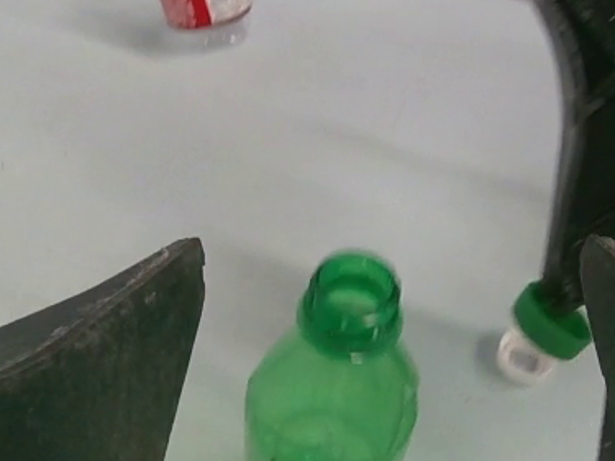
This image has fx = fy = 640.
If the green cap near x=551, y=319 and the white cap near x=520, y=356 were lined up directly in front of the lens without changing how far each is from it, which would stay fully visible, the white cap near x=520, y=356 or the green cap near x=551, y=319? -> the green cap
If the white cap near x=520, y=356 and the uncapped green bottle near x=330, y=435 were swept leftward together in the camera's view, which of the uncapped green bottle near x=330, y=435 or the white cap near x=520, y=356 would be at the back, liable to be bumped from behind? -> the white cap
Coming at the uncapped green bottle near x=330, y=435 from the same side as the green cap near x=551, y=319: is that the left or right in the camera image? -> right
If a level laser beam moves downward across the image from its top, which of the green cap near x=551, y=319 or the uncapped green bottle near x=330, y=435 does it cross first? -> the green cap
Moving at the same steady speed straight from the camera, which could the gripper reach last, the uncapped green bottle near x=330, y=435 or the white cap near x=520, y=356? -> the white cap
